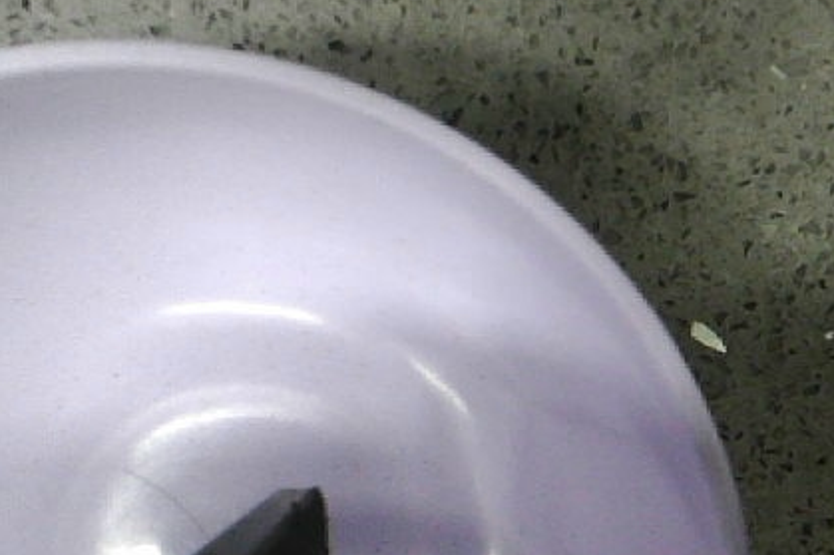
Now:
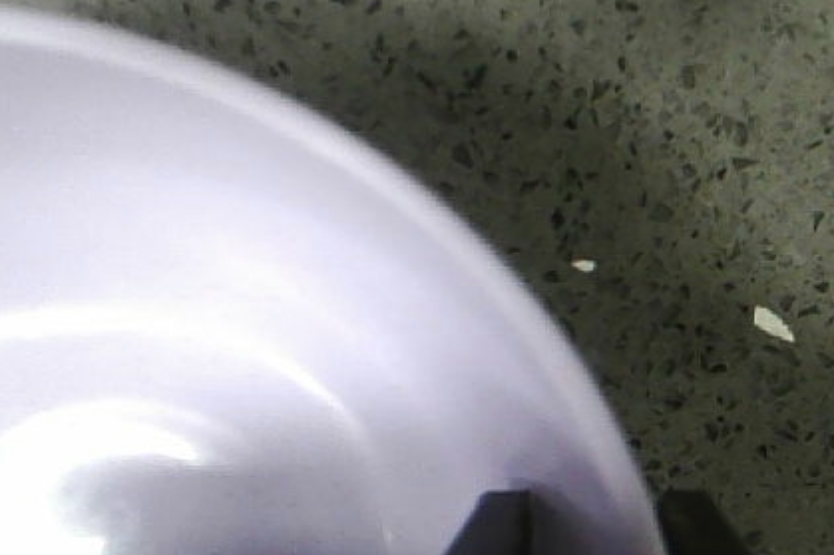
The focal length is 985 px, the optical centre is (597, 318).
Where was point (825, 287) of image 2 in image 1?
[753, 306]
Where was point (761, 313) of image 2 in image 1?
[697, 327]
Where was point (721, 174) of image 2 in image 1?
[664, 205]
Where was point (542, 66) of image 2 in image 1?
[510, 109]
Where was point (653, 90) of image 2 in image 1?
[606, 132]
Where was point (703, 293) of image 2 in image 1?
hidden
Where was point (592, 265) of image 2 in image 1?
hidden
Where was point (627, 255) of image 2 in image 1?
hidden
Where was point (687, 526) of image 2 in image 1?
on the gripper
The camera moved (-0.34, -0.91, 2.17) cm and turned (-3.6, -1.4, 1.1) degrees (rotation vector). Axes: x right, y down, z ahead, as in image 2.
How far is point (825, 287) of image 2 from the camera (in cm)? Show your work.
In image 1: (753, 306)
Lens distortion: small
Corrected for the turn = (753, 306) rotated by (3.6, 1.4, -1.1) degrees = (777, 241)
Disparity in x = 777 - 825 = -48 px
Pixels from centre = 777 - 597 = 180 px
Depth = (focal length * move right - pixels from centre * move ahead) / disparity = (985 * (-0.34) - 180 * 2.17) / (-48) = (-334.9 - 390.6) / (-48) = -725.5 / (-48) = 15.1 cm
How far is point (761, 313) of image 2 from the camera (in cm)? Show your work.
In image 1: (697, 327)
Lens distortion: small
Corrected for the turn = (697, 327) rotated by (3.6, 1.4, -1.1) degrees = (721, 263)
Disparity in y = 263 - 313 = -50 px
Pixels from centre = 263 - 318 = -55 px
Depth = (focal length * move down - pixels from centre * move ahead) / disparity = (985 * (-0.91) - (-55) * 2.17) / (-50) = (-896.35 - (-119.35)) / (-50) = -777 / (-50) = 15.5 cm
